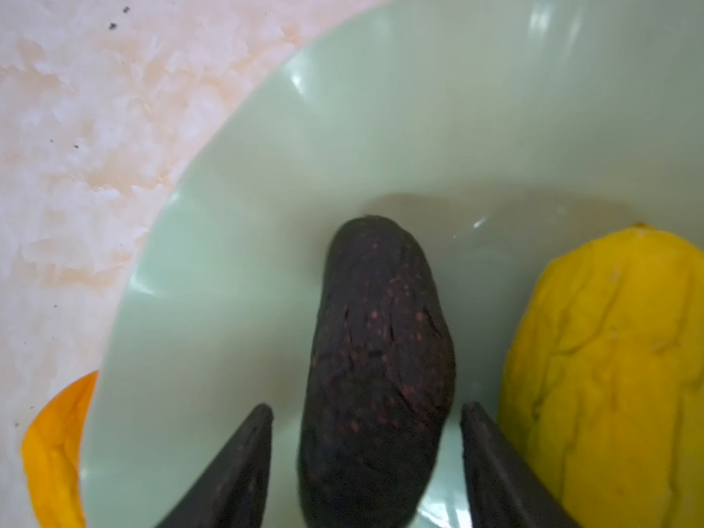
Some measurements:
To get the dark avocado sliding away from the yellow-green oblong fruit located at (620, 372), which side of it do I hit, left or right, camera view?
right

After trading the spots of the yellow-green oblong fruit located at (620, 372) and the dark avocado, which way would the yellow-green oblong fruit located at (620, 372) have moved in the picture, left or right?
left

